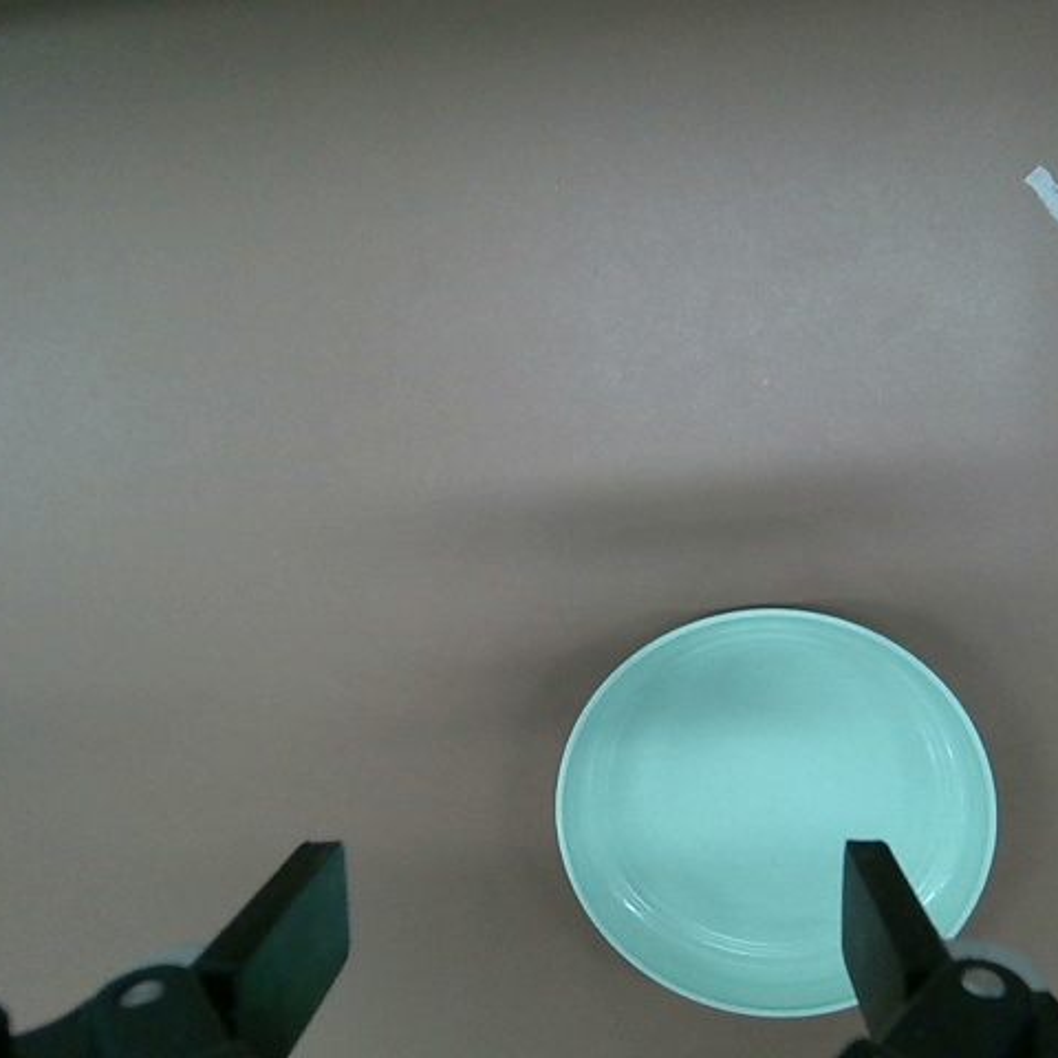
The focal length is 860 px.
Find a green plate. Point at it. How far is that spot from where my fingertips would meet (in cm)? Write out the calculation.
Where the fingertips would meet: at (596, 861), depth: about 16.4 cm
Green plate: at (763, 737), depth: about 40.1 cm
Ahead = object depth - fingertip depth = 40.1 - 16.4 = 23.7 cm
Right of the fingertips: about 6.4 cm
Down from the fingertips: about 3.1 cm
Straight-line distance = sqrt(ahead^2 + right^2 + down^2) = sqrt(23.7^2 + 6.4^2 + 3.1^2) = 24.7 cm
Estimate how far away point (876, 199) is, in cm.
36.3
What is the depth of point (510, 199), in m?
0.379
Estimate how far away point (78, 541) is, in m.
0.427
